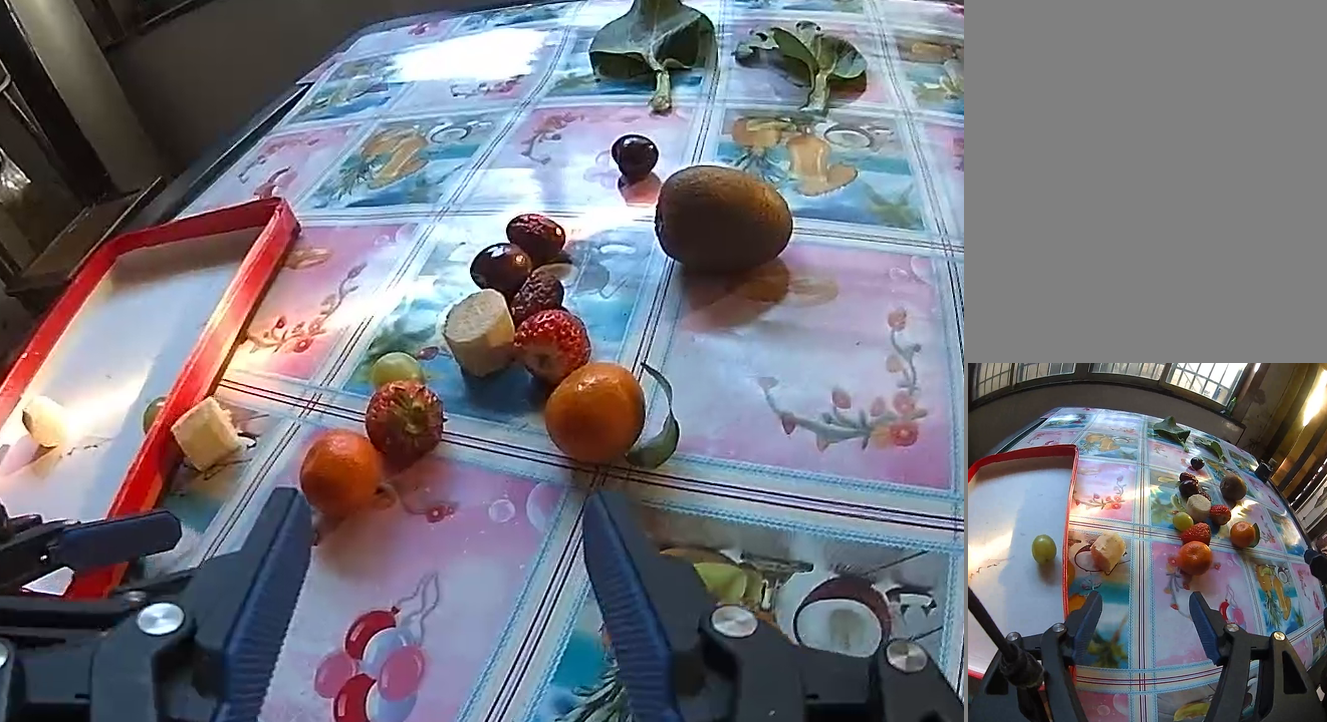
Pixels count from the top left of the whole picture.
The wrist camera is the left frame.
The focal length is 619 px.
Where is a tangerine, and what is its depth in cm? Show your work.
Location: (341, 471)
Endpoints: (321, 434), (361, 513)
Size in pixels = √((361 − 321)² + (513 − 434)²) = 89 px
Physical size ≈ 3.4 cm
Distance from the camera = focal length × physical size / size in pixels = 619 × 3.4 / 89 = 23.6 cm
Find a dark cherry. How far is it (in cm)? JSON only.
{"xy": [633, 152], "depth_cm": 31.7}
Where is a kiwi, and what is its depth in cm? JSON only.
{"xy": [725, 218], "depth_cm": 23.7}
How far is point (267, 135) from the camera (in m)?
0.58
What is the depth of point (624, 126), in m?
0.37
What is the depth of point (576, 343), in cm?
23.3
